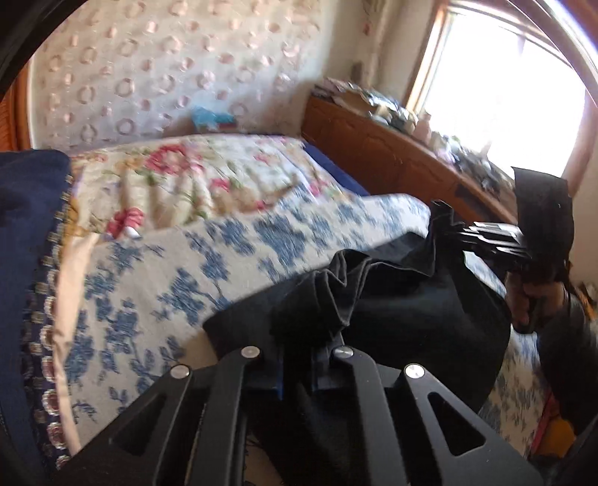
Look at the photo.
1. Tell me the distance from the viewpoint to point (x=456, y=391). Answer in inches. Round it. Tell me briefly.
Looking through the camera, point (x=456, y=391) is about 5 inches away.
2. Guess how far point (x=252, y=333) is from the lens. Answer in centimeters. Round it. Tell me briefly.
From the viewpoint of this photo, point (x=252, y=333) is 13 centimeters away.
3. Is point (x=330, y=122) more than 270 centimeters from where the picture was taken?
No.
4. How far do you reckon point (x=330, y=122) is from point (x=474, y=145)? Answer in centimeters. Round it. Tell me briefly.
The distance of point (x=330, y=122) from point (x=474, y=145) is about 116 centimeters.
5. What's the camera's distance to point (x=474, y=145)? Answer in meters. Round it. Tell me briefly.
Seen from the camera, point (x=474, y=145) lies at a depth of 1.16 meters.
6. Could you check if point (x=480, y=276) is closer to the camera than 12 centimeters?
No.
